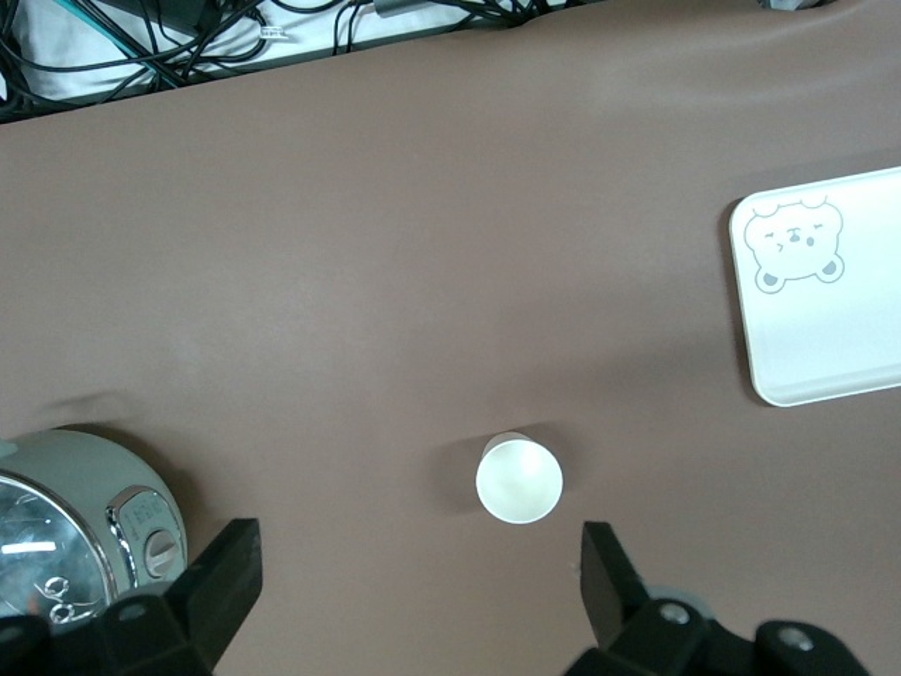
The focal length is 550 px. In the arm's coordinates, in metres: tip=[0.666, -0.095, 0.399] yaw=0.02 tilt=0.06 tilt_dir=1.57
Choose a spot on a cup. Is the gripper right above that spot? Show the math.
Cup: at (521, 475)
Going straight down, the gripper lands at: (445, 394)
Offset right in the picture ≈ 0.069 m
Offset up in the picture ≈ -0.064 m
Picture right, in the arm's axes = (cos(yaw), sin(yaw)) = (cos(0.02), sin(0.02)) = (1.000, 0.020)
Picture up, in the arm's axes = (-sin(yaw), cos(yaw)) = (-0.020, 1.000)
Move = offset right · picture right + offset up · picture up = 0.069 · (1.000, 0.020) + (-0.064) · (-0.020, 1.000) = (0.070, -0.063) m
Goal = tip + move = (0.666, -0.095) + (0.070, -0.063) = (0.736, -0.158) m
Distance to move = √(0.070² + (-0.063)²) = 0.094 m
Lined up (within 0.02 m)? 0.094 ≥ 0.02, so no
